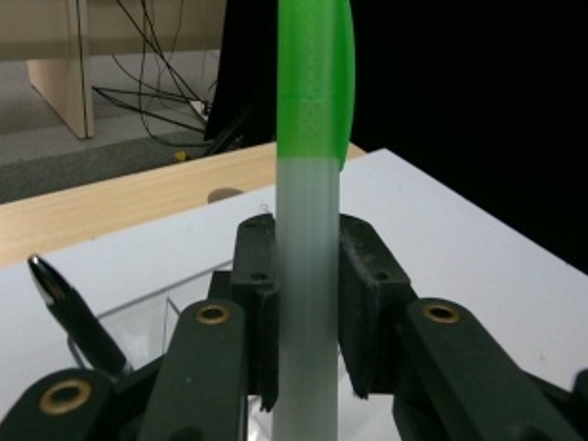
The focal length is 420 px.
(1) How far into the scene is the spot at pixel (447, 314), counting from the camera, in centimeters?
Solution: 7.3 cm
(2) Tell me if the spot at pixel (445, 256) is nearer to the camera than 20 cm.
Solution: no
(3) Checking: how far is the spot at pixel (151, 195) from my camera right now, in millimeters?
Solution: 416 mm
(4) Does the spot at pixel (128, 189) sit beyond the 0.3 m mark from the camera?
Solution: yes
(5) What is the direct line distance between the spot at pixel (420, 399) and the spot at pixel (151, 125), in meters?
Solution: 1.963 m
